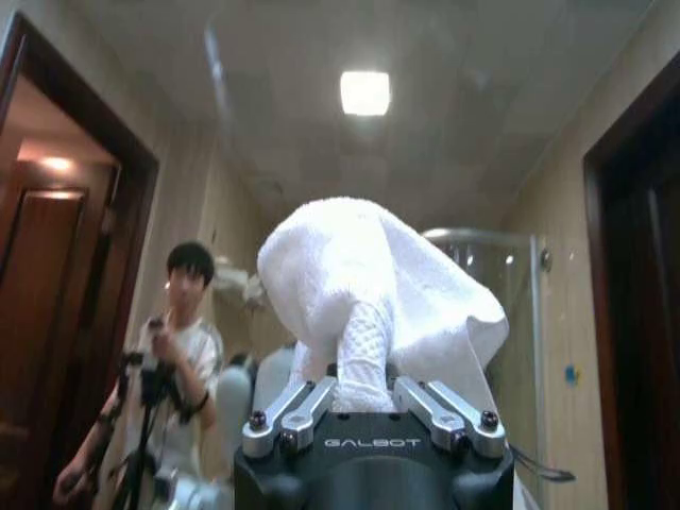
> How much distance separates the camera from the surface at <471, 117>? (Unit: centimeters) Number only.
179.3
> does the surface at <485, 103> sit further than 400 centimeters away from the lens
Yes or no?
no
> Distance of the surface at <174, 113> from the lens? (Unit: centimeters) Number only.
198.6
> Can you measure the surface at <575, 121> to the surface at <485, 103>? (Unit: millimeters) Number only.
445
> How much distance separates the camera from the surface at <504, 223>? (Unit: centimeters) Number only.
250.6
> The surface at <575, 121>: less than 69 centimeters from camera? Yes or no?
no
